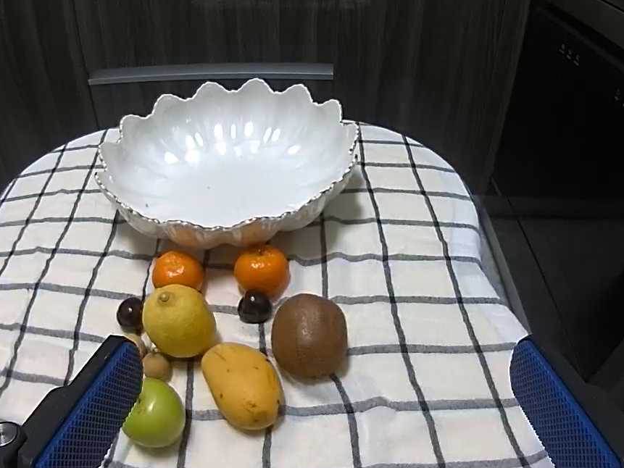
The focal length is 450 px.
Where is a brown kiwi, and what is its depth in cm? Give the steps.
Location: (309, 336)
Edges: (309, 293), (309, 382)
Size in the image = 382 - 293 = 89 px
Physical size: about 6.6 cm
Distance = focal length * physical size / size in the image = 450 * 6.6 / 89 = 33.4 cm
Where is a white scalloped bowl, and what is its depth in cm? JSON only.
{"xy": [229, 161], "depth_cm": 54.4}
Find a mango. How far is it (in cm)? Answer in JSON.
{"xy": [242, 385], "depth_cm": 28.1}
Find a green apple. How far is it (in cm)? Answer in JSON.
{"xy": [156, 414], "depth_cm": 25.2}
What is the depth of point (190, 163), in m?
0.54
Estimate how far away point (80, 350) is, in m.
0.33
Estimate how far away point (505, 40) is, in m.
0.89
